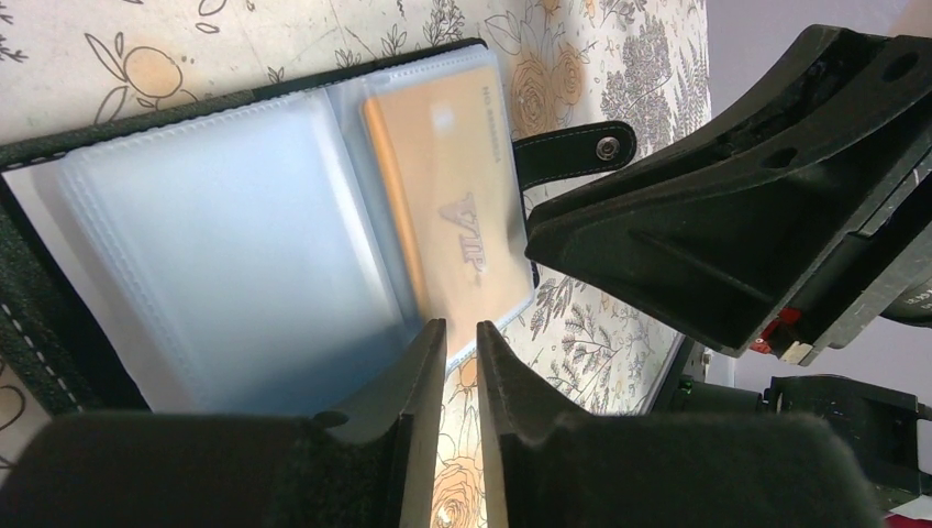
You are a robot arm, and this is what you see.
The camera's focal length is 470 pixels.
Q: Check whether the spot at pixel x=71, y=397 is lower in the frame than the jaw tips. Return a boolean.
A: True
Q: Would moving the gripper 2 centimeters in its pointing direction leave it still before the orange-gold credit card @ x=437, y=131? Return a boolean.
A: True
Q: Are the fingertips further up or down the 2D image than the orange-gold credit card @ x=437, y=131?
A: Down
